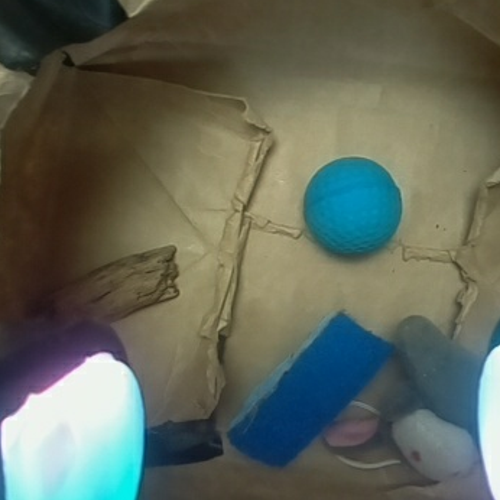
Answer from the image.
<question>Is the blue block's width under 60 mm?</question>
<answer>Yes.</answer>
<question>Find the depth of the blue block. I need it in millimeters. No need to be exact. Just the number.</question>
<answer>197</answer>
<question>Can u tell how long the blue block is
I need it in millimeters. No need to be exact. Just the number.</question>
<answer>71</answer>
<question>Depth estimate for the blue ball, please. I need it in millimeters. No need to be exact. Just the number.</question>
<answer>193</answer>
